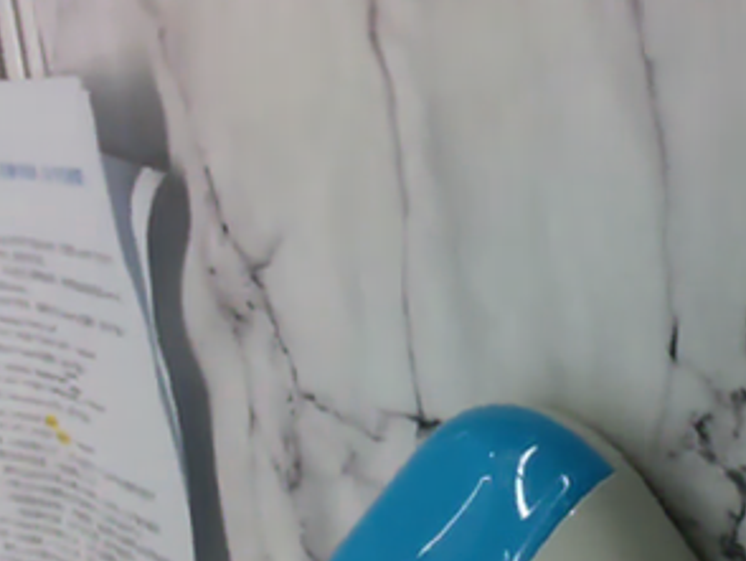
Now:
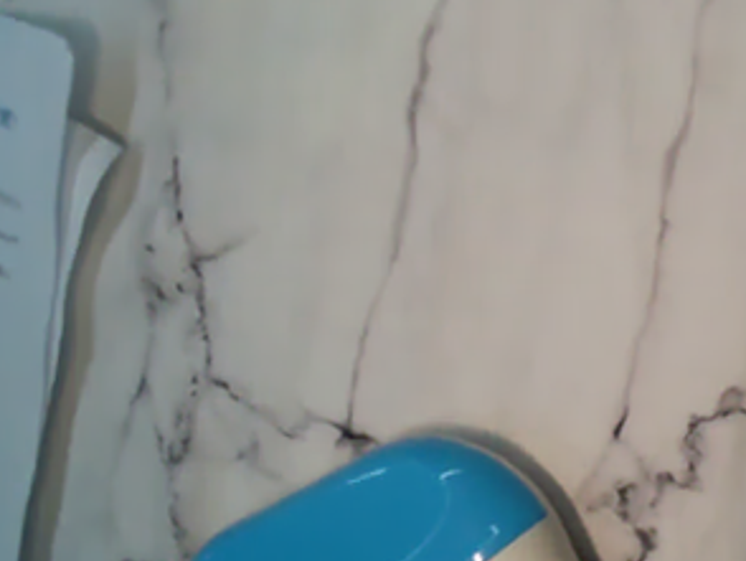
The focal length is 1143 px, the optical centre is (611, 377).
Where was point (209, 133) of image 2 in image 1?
[225, 131]
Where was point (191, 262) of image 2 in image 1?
[250, 274]
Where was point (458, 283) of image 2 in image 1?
[468, 218]
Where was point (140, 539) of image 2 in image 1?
out of view
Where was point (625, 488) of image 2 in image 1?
[701, 421]
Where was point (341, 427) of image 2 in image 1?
[415, 418]
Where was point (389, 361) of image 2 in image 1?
[434, 330]
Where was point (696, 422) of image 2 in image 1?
out of view
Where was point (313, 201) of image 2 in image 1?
[323, 172]
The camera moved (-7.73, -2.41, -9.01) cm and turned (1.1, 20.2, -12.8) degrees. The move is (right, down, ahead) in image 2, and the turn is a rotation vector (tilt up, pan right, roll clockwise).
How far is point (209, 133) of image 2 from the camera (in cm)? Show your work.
Match in image 1: (225, 131)
Lens distortion: small
Without the rotation = (225, 131) rotated by (-1.1, -20.2, 12.8) degrees = (-219, -39)
Shift in x = -219 - 209 = -428 px
Pixels from centre = -219 - 611 = -830 px
Depth = (focal length * move right - pixels from centre * move ahead) / shift = (1143 * (-7.73) - (-830) * (-9.01)) / (-428) = (-8835.39 - 7478.3) / (-428) = -16313.69 / (-428) = 38.1 cm
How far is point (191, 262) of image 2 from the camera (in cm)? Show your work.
Match in image 1: (250, 274)
Lens distortion: small
Without the rotation = (250, 274) rotated by (-1.1, -20.2, 12.8) degrees = (-228, 134)
Shift in x = -228 - 191 = -419 px
Pixels from centre = -228 - 611 = -839 px
Depth = (focal length * move right - pixels from centre * move ahead) / shift = (1143 * (-7.73) - (-839) * (-9.01)) / (-419) = (-8835.39 - 7559.39) / (-419) = -16394.78 / (-419) = 39.1 cm
